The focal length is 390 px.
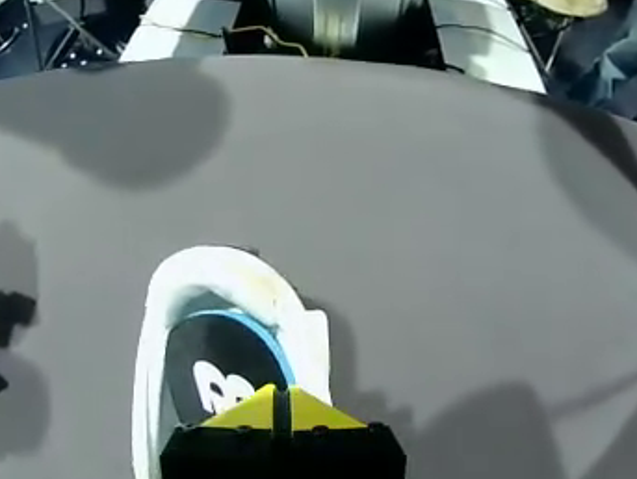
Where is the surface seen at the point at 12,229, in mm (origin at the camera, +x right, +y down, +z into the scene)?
(-257, -10, 257)

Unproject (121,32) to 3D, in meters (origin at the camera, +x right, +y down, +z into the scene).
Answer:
(-0.858, -0.924, 1.407)

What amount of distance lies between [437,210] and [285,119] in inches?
5.37

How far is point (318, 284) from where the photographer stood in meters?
0.25

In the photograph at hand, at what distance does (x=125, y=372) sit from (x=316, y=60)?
0.30 m

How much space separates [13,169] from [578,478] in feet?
1.74

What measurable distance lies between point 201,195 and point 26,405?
0.673 ft

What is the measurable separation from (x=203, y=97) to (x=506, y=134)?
0.26 m

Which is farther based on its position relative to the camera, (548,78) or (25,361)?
(548,78)

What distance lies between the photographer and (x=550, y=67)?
142.6 centimetres

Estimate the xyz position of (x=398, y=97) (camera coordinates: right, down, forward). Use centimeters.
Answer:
(6.8, -12.0, 31.4)

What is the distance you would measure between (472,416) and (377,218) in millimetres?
147

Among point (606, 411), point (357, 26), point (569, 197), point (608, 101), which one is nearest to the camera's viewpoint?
point (606, 411)

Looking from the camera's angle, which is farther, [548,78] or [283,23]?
[548,78]

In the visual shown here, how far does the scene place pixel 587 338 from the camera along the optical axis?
0.23 meters

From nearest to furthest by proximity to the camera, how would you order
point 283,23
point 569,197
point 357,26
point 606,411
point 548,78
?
point 606,411, point 569,197, point 357,26, point 283,23, point 548,78

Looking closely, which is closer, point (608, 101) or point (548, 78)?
point (608, 101)

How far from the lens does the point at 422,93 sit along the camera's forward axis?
318 mm

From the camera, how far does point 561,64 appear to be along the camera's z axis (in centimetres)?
144.3

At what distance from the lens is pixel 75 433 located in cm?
20.1

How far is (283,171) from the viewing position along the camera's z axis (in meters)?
0.28

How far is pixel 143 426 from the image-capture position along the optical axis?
0.14m

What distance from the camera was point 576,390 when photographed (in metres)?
0.22
